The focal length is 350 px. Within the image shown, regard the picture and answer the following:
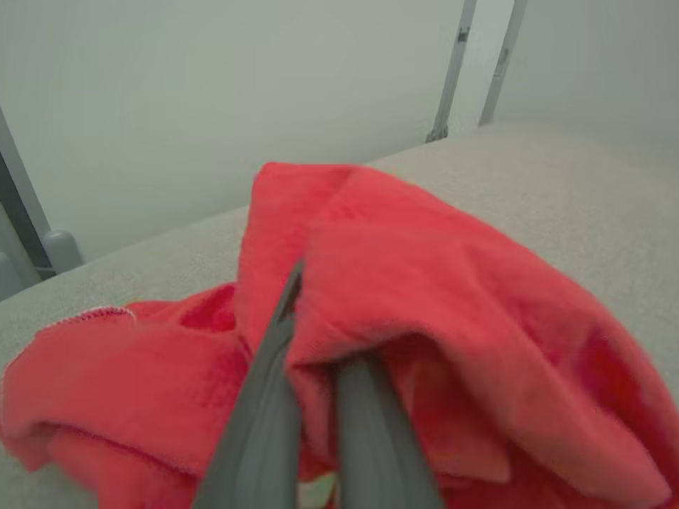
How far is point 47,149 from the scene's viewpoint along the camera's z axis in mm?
425

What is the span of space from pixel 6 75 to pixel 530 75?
103.0 centimetres

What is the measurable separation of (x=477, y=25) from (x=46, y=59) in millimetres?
963

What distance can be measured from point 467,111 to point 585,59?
34.4 centimetres

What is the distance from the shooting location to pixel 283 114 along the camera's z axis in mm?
680

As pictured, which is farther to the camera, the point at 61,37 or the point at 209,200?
the point at 209,200

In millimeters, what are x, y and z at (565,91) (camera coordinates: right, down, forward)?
(513, -371, 792)

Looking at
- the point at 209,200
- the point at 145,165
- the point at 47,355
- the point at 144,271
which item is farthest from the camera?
the point at 209,200

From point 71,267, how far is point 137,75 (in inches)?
12.04

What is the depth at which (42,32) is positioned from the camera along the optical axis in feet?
1.20

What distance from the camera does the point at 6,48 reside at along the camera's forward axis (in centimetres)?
35.0

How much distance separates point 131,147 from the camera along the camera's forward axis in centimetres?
50.1

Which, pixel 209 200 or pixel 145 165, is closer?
pixel 145 165

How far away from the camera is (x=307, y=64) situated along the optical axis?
2.174 feet

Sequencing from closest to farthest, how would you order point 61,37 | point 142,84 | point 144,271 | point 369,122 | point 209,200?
point 144,271 → point 61,37 → point 142,84 → point 209,200 → point 369,122

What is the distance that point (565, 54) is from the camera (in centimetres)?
76.8

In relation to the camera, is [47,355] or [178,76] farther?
[178,76]

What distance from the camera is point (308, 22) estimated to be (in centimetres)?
61.7

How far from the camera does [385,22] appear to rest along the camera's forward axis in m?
0.76

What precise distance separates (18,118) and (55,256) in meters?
0.20

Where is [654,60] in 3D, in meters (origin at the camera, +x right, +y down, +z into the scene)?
(0.590, -0.364, 0.639)

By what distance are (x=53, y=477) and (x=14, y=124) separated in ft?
1.48

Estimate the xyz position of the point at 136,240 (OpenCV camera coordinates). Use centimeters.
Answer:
(-35.0, -2.5, 57.4)
